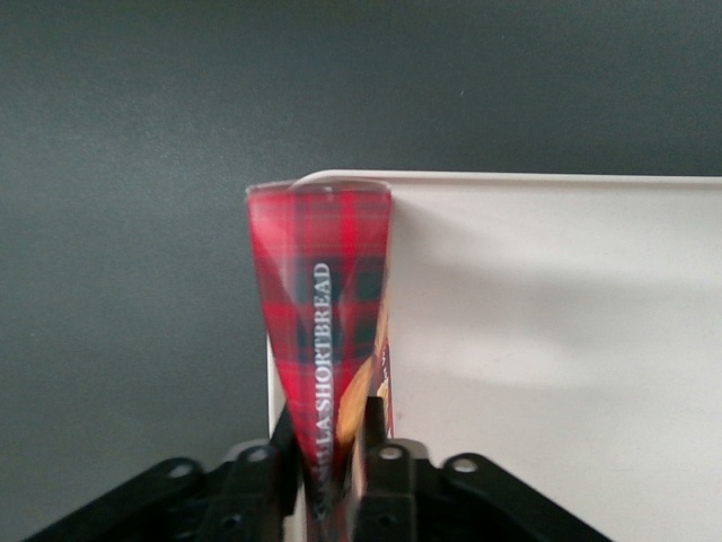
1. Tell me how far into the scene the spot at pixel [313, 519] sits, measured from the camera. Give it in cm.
12.9 centimetres
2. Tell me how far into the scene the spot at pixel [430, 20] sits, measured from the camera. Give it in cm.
20.8 centimetres
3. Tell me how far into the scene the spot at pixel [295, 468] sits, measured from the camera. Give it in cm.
12.9 centimetres
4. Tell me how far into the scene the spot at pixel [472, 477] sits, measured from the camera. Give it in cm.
10.4 centimetres
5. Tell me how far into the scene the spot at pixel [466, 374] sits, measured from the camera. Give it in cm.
23.1 centimetres
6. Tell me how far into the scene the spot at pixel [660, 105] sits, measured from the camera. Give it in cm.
21.4 centimetres
